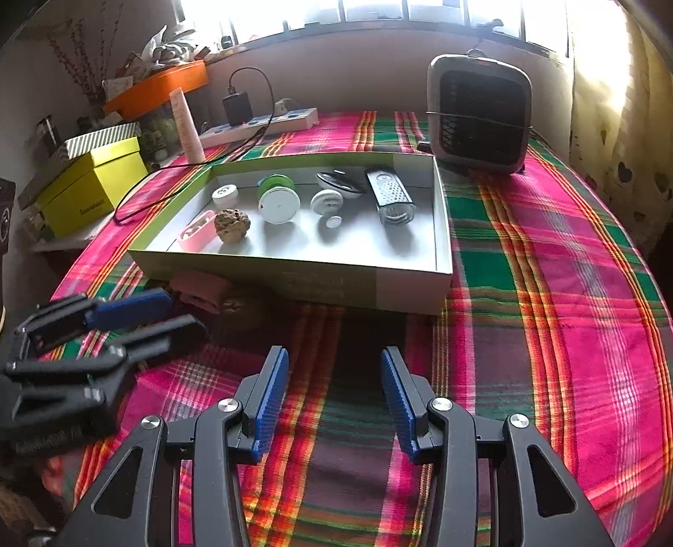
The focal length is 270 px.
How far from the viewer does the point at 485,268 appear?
0.164 meters

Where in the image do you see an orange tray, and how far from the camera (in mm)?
[158,87], 377 mm

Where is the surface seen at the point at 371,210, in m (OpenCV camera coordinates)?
(0.029, -0.052, 0.218)

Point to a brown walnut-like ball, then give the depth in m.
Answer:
(232, 225), 0.192 m

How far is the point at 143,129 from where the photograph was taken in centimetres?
45.9

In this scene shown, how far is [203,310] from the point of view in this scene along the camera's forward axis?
16.8cm

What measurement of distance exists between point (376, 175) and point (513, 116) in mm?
167

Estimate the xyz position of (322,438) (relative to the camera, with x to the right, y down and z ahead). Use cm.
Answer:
(-0.6, 7.6, 10.7)

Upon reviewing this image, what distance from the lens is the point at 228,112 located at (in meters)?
0.428

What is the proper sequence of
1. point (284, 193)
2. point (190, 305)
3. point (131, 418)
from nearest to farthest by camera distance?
point (131, 418), point (190, 305), point (284, 193)

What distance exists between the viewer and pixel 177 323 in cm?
10.8

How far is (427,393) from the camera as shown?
0.083 metres

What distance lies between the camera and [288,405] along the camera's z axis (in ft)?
0.394

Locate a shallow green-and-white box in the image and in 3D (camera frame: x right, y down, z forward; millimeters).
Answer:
(404, 290), at (34, 8, 134)

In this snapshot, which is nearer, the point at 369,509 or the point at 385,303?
the point at 369,509

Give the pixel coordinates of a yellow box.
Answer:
(93, 186)

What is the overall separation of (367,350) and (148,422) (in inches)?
4.26

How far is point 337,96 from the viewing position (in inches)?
20.67

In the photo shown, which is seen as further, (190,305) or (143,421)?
(190,305)

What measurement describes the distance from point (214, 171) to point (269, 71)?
1.431 feet

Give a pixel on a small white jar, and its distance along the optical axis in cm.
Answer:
(225, 195), 23.8 cm

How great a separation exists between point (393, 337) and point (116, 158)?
0.556 m

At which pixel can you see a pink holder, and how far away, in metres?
(196, 232), 0.202 metres
